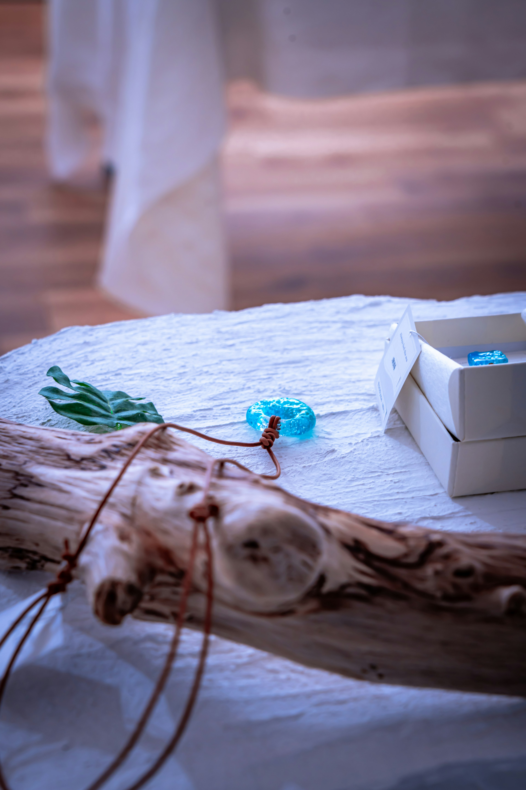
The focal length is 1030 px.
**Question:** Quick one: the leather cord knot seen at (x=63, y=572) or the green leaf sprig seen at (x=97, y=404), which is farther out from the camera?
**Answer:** I think the green leaf sprig.

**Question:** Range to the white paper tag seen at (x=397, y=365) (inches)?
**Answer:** 16.9in.

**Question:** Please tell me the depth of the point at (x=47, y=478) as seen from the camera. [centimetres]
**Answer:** About 36.1cm from the camera.

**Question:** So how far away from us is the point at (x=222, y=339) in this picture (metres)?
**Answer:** Close to 0.510m.

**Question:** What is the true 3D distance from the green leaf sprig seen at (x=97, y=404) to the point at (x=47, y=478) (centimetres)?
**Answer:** ~7.0cm

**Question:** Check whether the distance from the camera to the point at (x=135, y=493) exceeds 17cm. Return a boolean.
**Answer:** true

